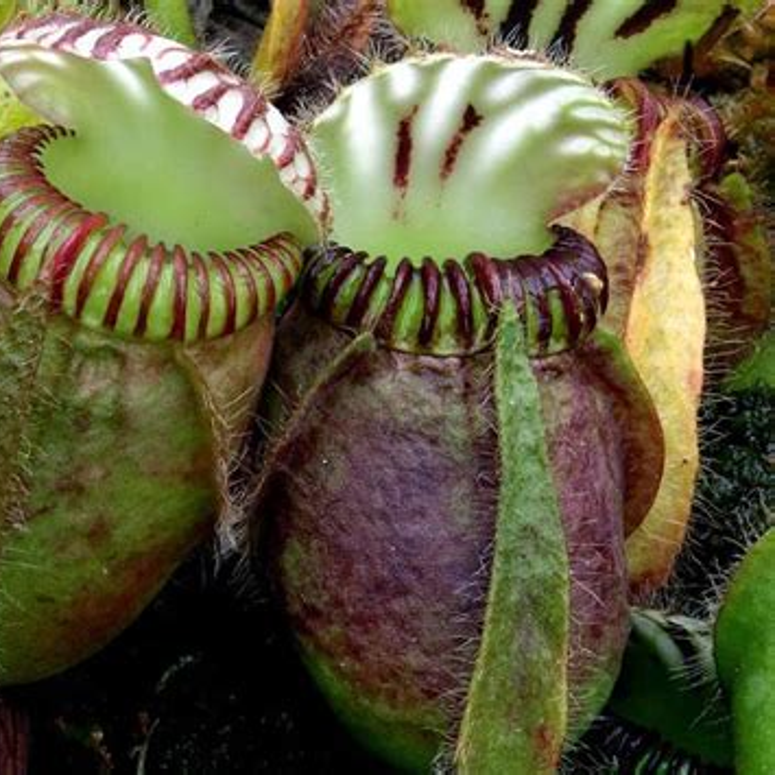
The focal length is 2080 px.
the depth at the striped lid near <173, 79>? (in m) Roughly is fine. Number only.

0.11

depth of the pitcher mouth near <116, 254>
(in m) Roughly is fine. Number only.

0.11

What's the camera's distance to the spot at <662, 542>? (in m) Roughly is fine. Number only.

0.14

